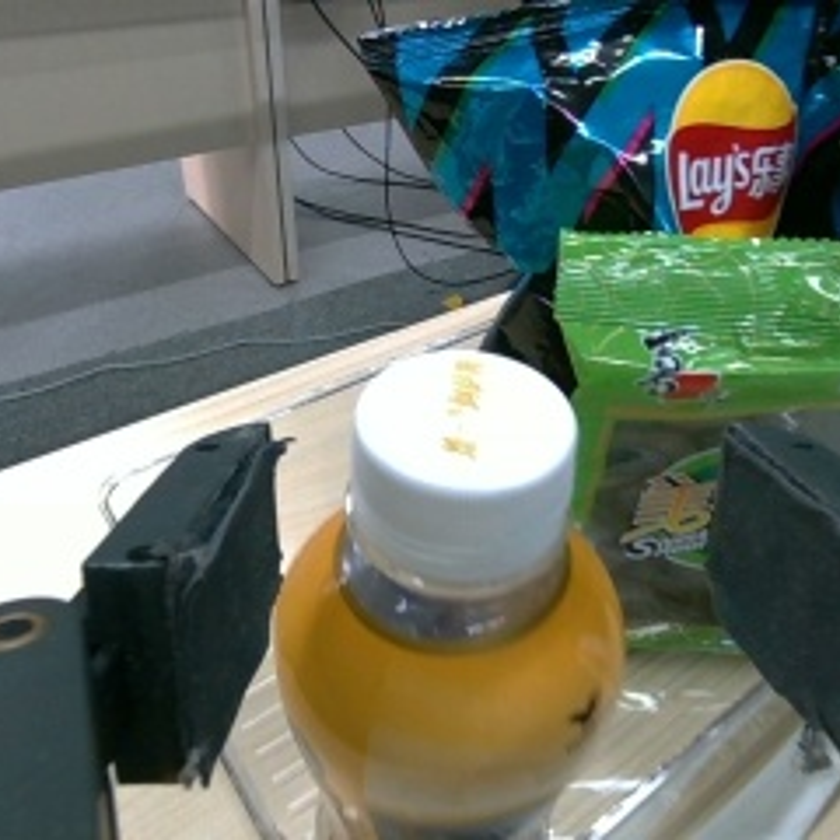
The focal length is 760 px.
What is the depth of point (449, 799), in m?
0.108
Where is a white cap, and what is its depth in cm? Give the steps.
Location: (467, 421)
Endpoints: (454, 594), (470, 350)
Size in the image = sqrt((470 - 454)^2 + (594 - 350)^2) = 245 px
Physical size ≈ 3.4 cm
Depth = focal length * physical size / size in the image = 760 * 3.4 / 245 = 10.5 cm
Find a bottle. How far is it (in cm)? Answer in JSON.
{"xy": [446, 614], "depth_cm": 10.3}
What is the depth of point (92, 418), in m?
1.302
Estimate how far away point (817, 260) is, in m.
0.176
